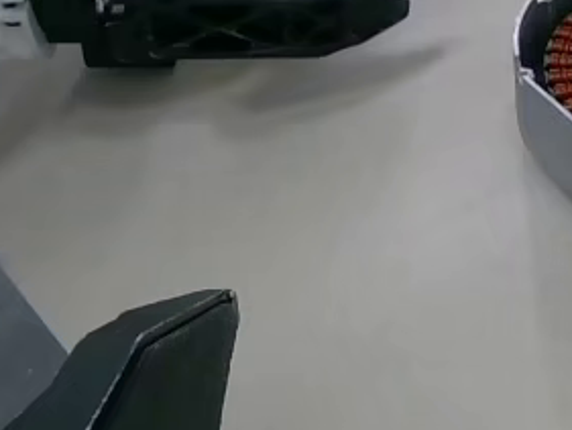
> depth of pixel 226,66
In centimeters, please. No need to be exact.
roughly 27 cm
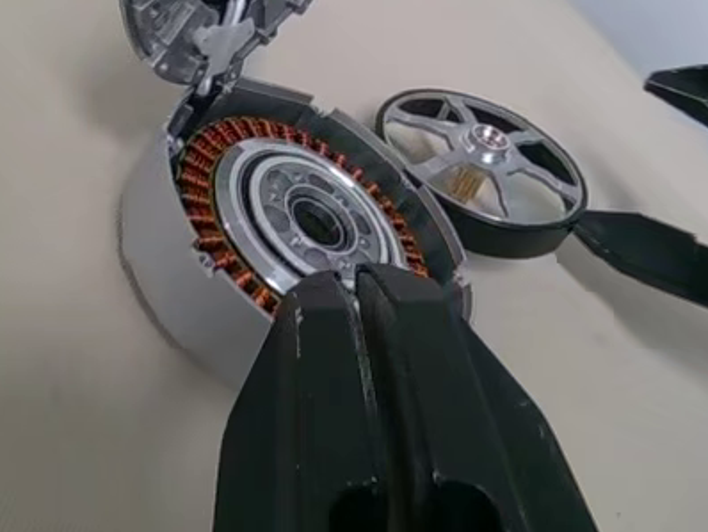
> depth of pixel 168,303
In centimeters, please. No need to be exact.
roughly 15 cm
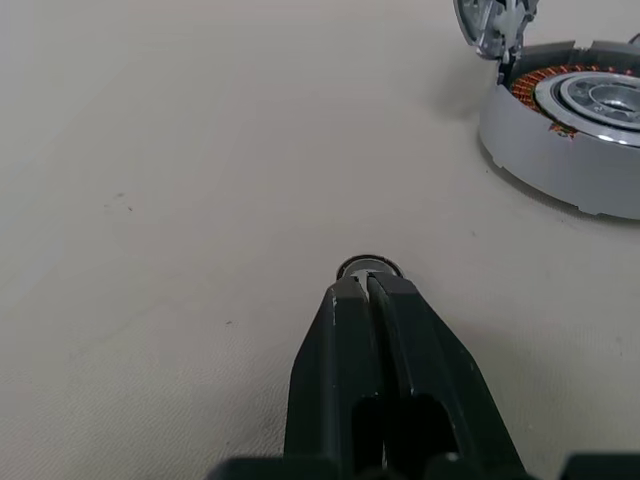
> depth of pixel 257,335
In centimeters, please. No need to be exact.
roughly 10 cm
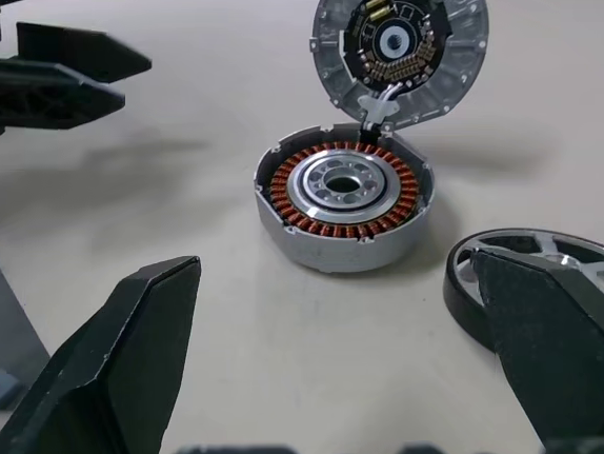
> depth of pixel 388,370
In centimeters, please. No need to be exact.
roughly 17 cm
